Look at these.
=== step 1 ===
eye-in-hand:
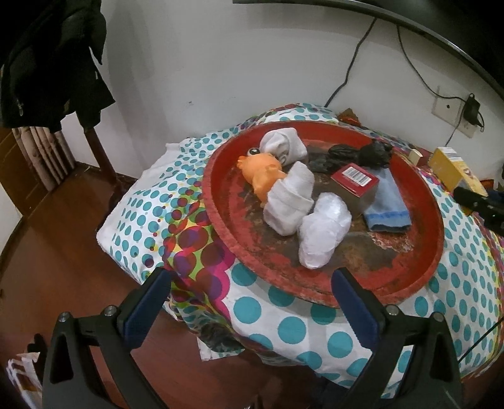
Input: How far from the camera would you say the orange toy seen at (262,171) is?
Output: ~0.207 metres.
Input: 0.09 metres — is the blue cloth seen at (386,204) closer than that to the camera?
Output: No.
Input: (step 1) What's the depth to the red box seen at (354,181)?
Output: ~0.194 metres.
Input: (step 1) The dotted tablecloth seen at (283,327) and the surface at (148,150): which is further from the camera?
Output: The surface at (148,150).
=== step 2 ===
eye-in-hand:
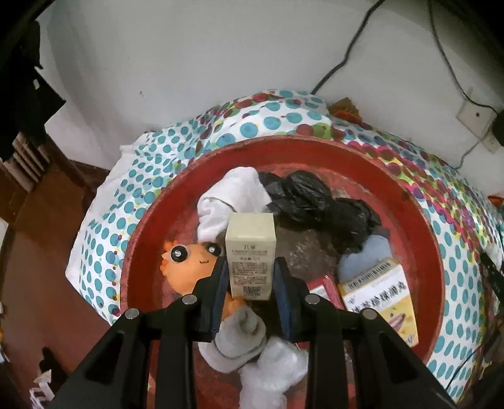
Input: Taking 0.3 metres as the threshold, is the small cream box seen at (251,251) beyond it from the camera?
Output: No.
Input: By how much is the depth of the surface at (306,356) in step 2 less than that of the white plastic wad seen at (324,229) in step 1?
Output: 0.047 metres.
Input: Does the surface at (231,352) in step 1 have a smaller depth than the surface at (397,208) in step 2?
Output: No.
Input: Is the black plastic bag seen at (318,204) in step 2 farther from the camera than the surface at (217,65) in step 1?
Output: No.
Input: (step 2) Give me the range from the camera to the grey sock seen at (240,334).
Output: ~0.101 metres.
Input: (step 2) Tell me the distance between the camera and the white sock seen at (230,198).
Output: ~0.156 metres.
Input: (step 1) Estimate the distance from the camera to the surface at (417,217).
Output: ~0.212 metres.
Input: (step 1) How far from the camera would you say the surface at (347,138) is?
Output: ~0.322 metres.
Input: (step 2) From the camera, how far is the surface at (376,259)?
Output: ~0.141 metres.
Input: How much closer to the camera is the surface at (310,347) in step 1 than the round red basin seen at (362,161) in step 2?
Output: 0.074 metres.
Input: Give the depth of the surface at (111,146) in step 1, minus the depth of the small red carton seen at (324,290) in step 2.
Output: 0.859 metres.
